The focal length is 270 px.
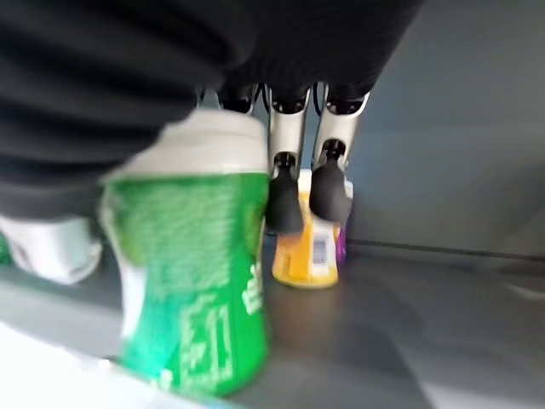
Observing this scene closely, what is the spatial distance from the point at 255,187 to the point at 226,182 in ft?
0.038

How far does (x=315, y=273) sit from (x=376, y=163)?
0.525ft

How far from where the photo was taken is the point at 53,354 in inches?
4.72

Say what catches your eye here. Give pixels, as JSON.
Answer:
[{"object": "green canister", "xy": [192, 280]}, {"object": "small orange bottle", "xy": [305, 250]}]

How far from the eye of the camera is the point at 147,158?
85mm

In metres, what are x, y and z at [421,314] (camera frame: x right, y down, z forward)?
(0.102, 0.061, 0.170)

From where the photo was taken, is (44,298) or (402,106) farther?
(402,106)

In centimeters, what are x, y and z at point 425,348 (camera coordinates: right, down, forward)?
(8.3, 6.5, 13.5)

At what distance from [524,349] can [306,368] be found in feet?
0.365

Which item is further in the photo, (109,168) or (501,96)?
(501,96)

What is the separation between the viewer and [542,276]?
0.815ft

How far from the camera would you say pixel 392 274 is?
251 millimetres

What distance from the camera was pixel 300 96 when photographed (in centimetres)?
10.6

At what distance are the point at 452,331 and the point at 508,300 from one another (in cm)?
8.3

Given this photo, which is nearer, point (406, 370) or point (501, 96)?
point (406, 370)

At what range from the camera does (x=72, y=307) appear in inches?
7.50

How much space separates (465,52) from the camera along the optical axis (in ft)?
0.851

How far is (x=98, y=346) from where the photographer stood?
14.3cm
